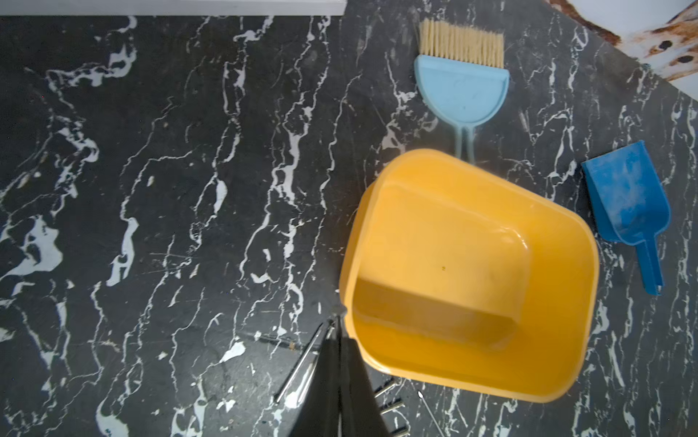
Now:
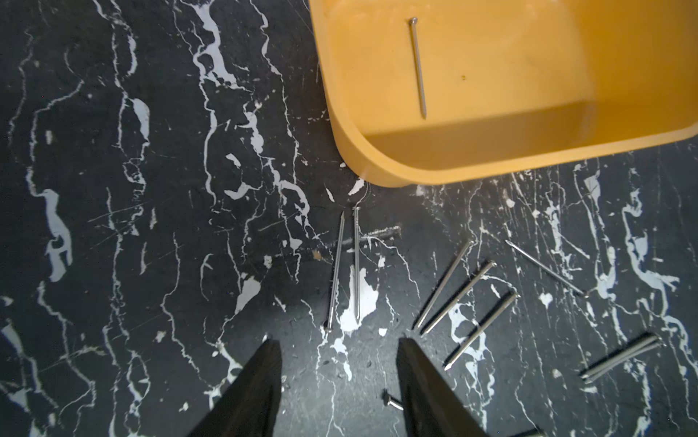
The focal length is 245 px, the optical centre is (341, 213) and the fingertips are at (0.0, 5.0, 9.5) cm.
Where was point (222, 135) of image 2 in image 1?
[267, 233]
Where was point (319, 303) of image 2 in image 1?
[278, 380]
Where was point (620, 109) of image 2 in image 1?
[526, 342]
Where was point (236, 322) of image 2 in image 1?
[217, 368]
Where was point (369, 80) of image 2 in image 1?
[381, 242]
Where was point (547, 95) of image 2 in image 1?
[491, 304]
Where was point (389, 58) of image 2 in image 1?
[401, 233]
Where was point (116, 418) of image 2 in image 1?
[107, 400]
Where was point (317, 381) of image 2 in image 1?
[252, 432]
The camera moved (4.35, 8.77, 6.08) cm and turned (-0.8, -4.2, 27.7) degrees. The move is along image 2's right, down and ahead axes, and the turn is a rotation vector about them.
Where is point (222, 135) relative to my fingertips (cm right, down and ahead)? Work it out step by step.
Match in image 1: (267, 233)
Lens distortion: small
Without the rotation = (267, 233) rotated by (0.8, 4.2, -27.7) degrees = (302, 257)
Parallax in y = 257 - 135 = 122 px
Pixels from centre = 257 - 213 = 44 px
Depth = (focal length × move down - pixels from centre × move ahead) / parallax = (245 × 8.77 - 44 × 6.08) / 122 = (2148.65 - 267.52) / 122 = 1881.13 / 122 = 15.4 cm
Right of the camera ≈ -7.5 cm
Down from the camera ≈ -4.6 cm
Offset = (right, down, depth) - fingertips = (-7.5, -4.6, 15.4) - (0.0, 5.0, 9.5) = (-7.5, -9.6, 5.9) cm
Is that point where the fingertips would close? no
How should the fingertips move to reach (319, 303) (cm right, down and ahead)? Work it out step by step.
Match in image 1: (278, 380)
Lens distortion: small, but non-square pixels can throw off triangulation
Depth ≈ 16.1 cm
Right of the camera ≈ -1.5 cm
Down from the camera ≈ 5.5 cm
Offset = (right, down, depth) - fingertips = (-1.5, 5.5, 16.1) - (0.0, 5.0, 9.5) = (-1.5, 0.5, 6.6) cm
Is that point where the fingertips would close? no
